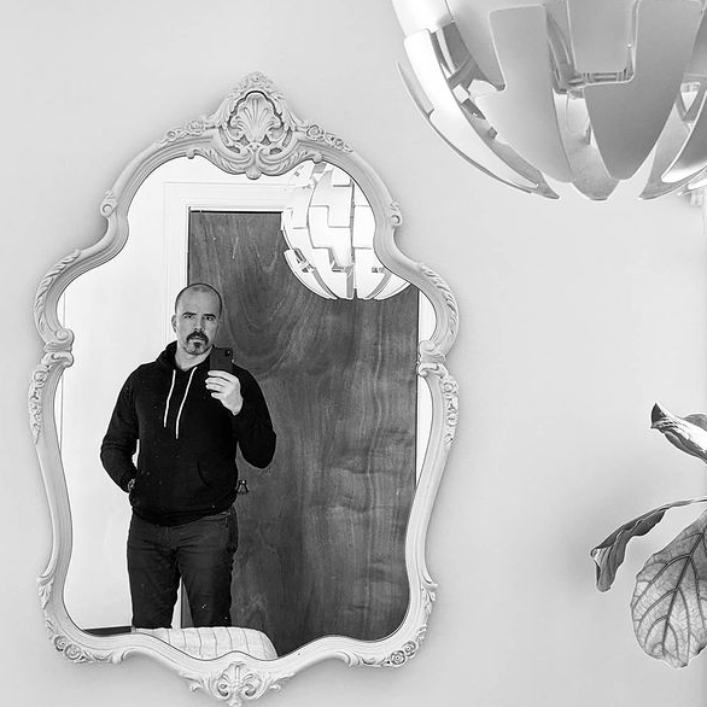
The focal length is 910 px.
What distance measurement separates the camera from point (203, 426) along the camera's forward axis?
1869 mm

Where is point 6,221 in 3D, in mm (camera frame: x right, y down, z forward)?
(-722, -275, 1885)

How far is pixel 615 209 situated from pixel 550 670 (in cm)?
98

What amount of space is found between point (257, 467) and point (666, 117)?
4.51 ft

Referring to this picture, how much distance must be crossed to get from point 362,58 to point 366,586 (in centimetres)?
111

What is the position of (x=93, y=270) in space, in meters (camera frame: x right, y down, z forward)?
(-0.54, -0.17, 1.87)

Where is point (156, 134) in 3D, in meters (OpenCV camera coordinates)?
(-0.42, -0.46, 1.91)

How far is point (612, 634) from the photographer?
193 centimetres

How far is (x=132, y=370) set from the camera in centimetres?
187

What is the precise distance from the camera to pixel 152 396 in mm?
1866

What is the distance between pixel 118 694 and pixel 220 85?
1.29 m

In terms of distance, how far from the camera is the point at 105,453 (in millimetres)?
1860

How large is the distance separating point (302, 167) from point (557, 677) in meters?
1.20

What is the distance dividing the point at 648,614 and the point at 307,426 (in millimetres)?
745

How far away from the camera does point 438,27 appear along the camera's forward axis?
0.71 metres

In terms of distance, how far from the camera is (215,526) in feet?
6.12

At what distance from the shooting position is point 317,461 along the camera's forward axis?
1.89m

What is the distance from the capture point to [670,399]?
195 centimetres
